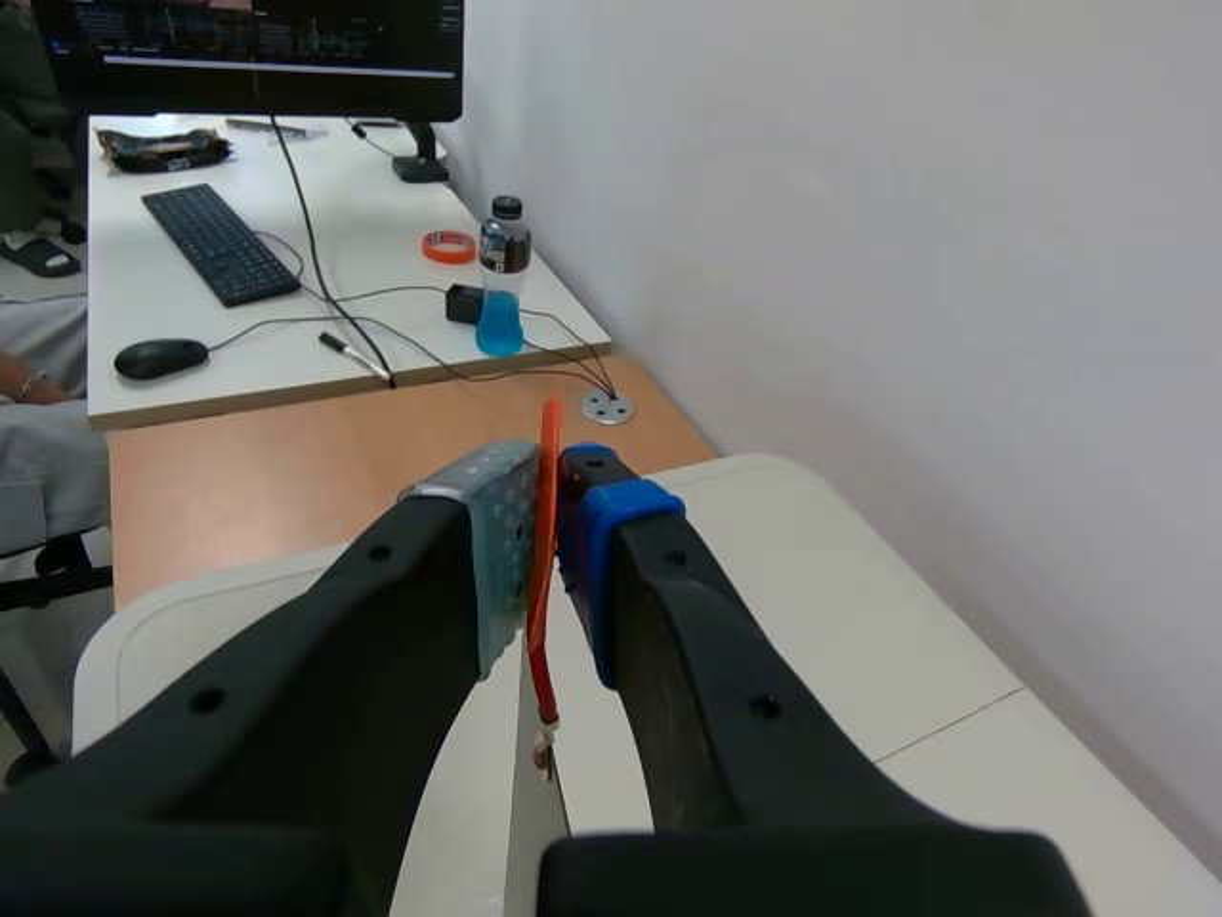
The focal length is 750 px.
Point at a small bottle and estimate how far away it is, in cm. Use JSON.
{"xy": [503, 234], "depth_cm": 95.8}
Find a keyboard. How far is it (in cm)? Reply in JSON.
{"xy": [210, 234], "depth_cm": 117.0}
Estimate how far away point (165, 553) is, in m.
0.728
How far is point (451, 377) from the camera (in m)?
1.035
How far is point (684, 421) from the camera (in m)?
1.033
